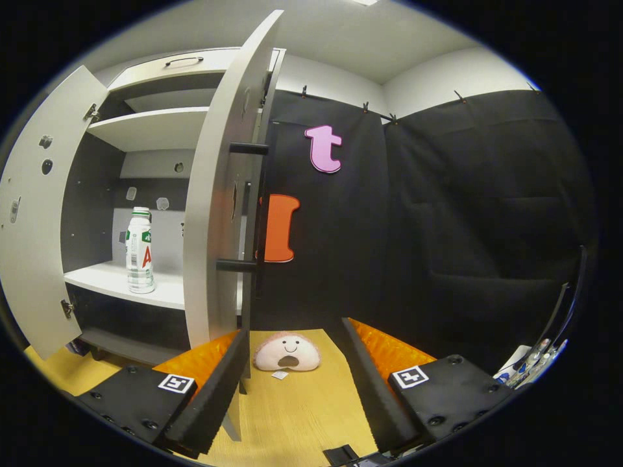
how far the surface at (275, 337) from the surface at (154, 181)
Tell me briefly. About 75cm.
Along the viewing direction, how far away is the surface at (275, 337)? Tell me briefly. It's about 60cm away.
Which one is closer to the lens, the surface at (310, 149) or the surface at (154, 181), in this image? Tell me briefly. The closer one is the surface at (154, 181).
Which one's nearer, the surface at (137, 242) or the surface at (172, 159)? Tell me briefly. Closer: the surface at (137, 242)
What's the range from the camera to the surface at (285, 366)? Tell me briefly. The surface at (285, 366) sits about 56cm away.
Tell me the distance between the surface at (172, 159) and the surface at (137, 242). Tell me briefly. Around 44cm, point to point.
